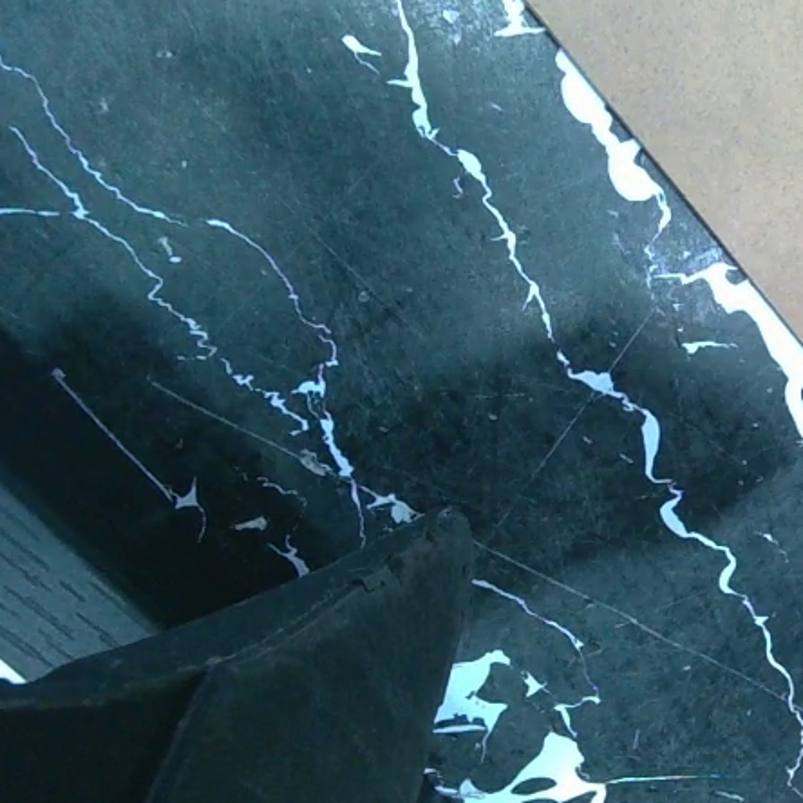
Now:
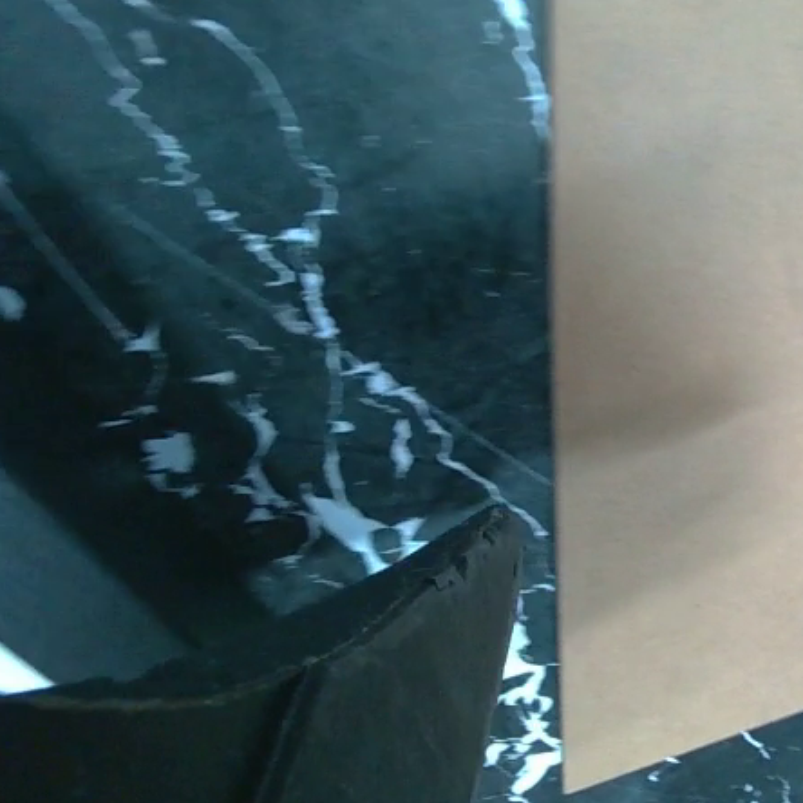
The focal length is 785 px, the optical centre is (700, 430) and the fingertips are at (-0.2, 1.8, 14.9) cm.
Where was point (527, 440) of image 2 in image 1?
[549, 552]
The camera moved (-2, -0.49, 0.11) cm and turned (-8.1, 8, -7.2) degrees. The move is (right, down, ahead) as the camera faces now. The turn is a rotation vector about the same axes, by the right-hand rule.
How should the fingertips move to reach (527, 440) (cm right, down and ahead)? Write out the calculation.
In image 1: (549, 552)
Lens distortion: small
Without the rotation = (549, 552) rotated by (8.1, -8, 7.2) degrees = (426, 415)
Shift in x = 426 - 527 = -101 px
Pixels from centre = 426 - 700 = -274 px
Depth = (focal length * move right - pixels from centre * move ahead) / shift = (785 * (-2) - (-274) * 0.11) / (-101) = (-1570 - (-30.14)) / (-101) = -1539.86 / (-101) = 15.2 cm
Right of the camera = (x - centre x) * depth / focal length = (527 - 700) * 15.2 / 785 = -3.3 cm
Down from the camera = (y - centre y) * depth / focal length = (440 - 430) * 15.2 / 785 = 0.2 cm
Offset = (right, down, depth) - fingertips = (-3.3, 0.2, 15.2) - (-0.2, 1.8, 14.9) = (-3.1, -1.6, 0.3) cm
Is that point where the fingertips would close? maybe
